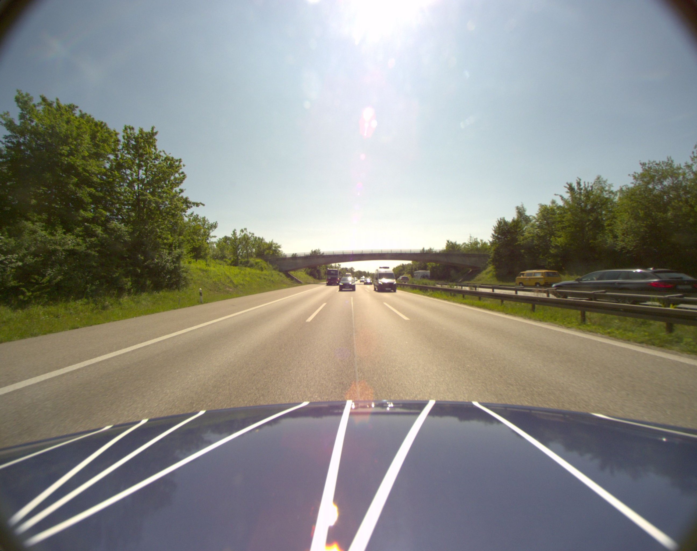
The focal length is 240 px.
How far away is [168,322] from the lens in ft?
32.4

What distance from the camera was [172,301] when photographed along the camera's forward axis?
17.8 m

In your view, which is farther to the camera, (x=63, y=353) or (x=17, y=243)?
(x=17, y=243)

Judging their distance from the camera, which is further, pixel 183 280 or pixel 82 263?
pixel 183 280

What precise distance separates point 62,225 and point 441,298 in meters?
23.0

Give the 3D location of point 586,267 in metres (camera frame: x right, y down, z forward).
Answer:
(32.22, -1.49, 33.39)

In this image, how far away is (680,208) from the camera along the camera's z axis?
65.7 ft

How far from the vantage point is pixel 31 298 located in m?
10.5

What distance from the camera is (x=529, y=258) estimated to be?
139ft

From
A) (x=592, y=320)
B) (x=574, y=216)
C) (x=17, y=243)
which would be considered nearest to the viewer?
(x=592, y=320)

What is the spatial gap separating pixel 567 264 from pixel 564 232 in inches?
195

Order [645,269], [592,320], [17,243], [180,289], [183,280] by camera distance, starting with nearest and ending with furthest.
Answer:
[592,320], [17,243], [180,289], [183,280], [645,269]

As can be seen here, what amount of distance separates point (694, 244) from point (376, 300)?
2648 cm

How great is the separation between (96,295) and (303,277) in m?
61.8

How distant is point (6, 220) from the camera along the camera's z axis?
38.3ft

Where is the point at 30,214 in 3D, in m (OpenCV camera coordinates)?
(-15.05, -2.98, 11.54)

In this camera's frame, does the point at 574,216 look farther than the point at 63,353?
Yes

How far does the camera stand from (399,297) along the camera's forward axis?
18.9m

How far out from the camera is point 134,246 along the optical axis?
1643 centimetres

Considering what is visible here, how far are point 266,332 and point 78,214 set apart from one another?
14.7 m

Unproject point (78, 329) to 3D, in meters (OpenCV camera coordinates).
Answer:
(-9.64, 1.81, 8.70)

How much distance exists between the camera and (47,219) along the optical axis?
1300 centimetres

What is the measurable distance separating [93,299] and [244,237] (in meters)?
48.0
